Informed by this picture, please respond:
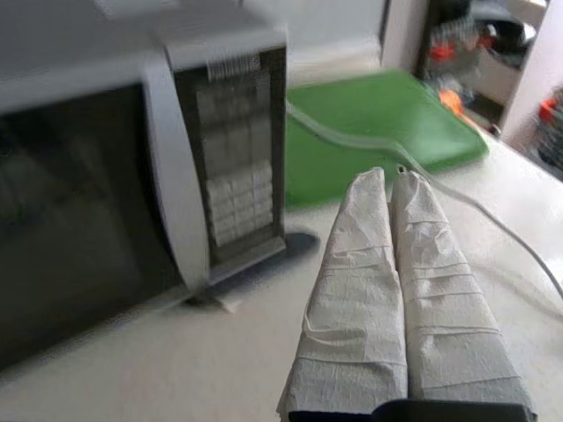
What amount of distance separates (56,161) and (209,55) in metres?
0.129

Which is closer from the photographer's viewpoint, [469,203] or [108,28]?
[108,28]

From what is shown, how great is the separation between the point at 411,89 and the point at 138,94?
2.148 feet

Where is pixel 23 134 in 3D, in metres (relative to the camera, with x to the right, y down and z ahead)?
(-0.161, -0.048, 0.306)

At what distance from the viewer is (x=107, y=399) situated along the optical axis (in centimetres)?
44.7

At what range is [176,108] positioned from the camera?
0.343 m

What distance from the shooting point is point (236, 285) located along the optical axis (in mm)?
521

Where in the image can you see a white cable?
(530, 251)

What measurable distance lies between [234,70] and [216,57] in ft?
0.059

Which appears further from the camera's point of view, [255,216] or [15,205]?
[255,216]

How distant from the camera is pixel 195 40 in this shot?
35.6 cm

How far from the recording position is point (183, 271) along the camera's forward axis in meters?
0.427

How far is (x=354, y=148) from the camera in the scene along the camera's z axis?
28.87 inches

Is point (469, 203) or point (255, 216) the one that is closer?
point (255, 216)

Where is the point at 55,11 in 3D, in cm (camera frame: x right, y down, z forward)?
(-18.7, -16.7, 40.2)

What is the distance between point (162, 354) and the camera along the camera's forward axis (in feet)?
1.583

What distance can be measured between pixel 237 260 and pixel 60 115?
9.26 inches

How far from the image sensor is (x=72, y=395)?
1.480ft
